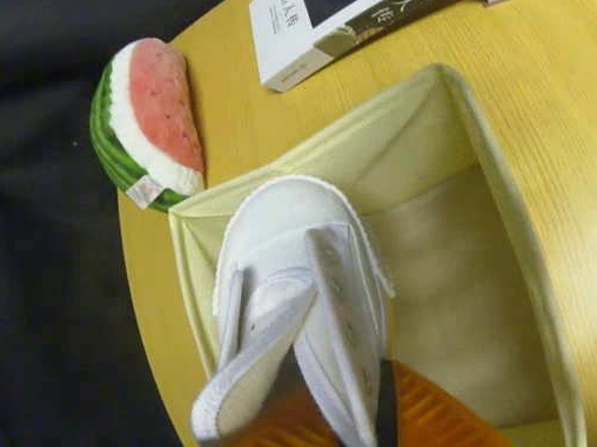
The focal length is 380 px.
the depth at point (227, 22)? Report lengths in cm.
Roughly 52.3 centimetres from the viewpoint.
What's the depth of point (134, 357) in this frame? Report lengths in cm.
About 80.8 centimetres.
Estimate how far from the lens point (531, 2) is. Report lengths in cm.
The depth is 27.3 centimetres.
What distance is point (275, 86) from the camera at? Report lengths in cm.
Estimated at 41.7 centimetres.
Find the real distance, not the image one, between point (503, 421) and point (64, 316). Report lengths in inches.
I'd say 35.8 inches.
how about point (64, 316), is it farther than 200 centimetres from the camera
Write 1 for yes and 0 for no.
0
